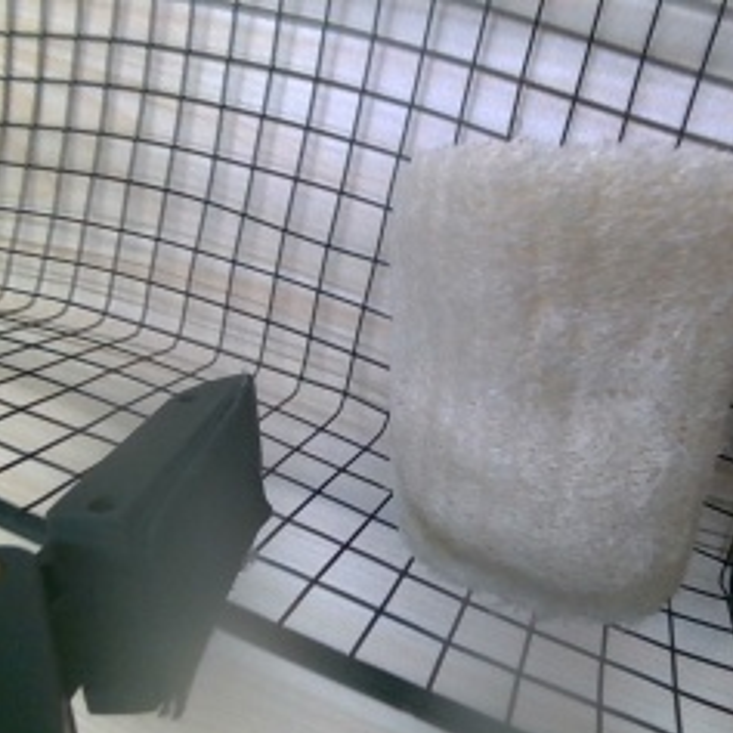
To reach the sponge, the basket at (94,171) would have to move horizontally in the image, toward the right.
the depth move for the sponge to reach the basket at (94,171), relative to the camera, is farther
